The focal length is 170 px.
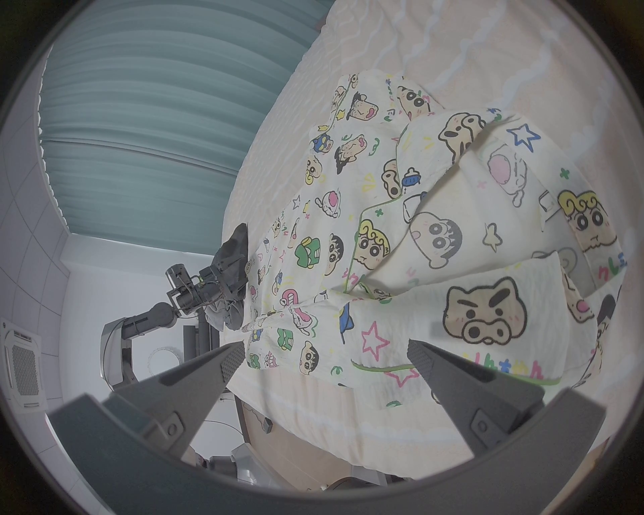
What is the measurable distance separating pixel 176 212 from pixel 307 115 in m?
2.098

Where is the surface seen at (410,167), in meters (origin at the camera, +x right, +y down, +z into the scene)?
(0.080, -0.081, 0.135)

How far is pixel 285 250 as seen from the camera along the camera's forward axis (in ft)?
1.049

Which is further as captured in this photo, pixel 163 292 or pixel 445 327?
pixel 163 292

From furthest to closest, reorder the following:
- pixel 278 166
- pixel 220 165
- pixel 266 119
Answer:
pixel 220 165, pixel 266 119, pixel 278 166

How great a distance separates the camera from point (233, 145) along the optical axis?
1.250m

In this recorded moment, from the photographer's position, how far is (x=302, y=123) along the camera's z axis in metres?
0.380

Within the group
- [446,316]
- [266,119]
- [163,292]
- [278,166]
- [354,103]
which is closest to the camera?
[446,316]

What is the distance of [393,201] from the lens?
15.4 centimetres

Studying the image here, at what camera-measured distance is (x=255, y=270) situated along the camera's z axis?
1.524 feet

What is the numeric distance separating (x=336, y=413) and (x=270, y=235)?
360 millimetres

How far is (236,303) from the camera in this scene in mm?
546

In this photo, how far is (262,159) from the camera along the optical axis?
0.663m

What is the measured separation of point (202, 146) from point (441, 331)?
183.7 cm

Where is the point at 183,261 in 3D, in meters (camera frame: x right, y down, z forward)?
(-2.065, 0.050, 2.175)

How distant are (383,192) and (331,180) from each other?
9.5 centimetres

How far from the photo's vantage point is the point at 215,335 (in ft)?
6.611

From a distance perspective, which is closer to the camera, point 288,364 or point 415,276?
point 415,276

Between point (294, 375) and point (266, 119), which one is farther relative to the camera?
point (266, 119)

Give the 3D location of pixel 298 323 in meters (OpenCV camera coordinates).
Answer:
(-0.032, 0.092, 0.234)

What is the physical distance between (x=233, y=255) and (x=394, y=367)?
59.3 cm

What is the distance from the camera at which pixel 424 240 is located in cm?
13.5

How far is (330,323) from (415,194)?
0.155 m
